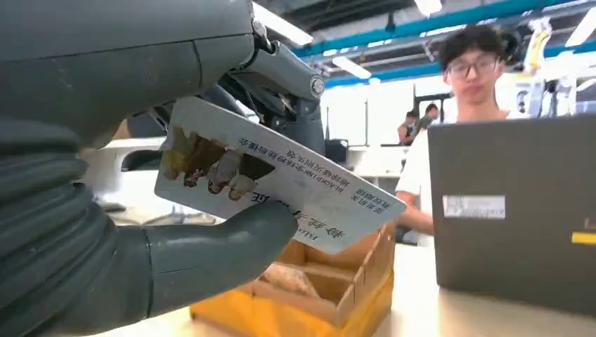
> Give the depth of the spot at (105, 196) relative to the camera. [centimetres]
Around 126.9 centimetres.
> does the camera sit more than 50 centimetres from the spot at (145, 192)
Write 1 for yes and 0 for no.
1
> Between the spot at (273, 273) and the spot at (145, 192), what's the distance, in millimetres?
roughly 980 millimetres
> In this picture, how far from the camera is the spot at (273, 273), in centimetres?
About 30.0 centimetres.
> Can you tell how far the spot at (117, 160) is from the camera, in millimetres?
Roughly 1206 millimetres from the viewpoint.
